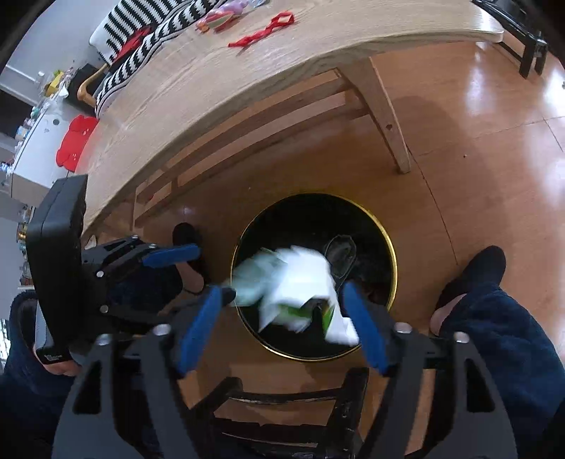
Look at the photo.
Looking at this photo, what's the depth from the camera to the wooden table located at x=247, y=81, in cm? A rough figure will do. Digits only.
15
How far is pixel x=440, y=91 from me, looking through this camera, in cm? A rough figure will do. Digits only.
48
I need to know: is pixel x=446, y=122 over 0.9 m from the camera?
no
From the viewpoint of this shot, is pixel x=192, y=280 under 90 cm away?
yes
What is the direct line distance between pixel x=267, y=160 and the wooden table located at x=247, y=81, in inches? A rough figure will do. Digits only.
21
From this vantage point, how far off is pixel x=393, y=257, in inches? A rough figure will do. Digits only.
10
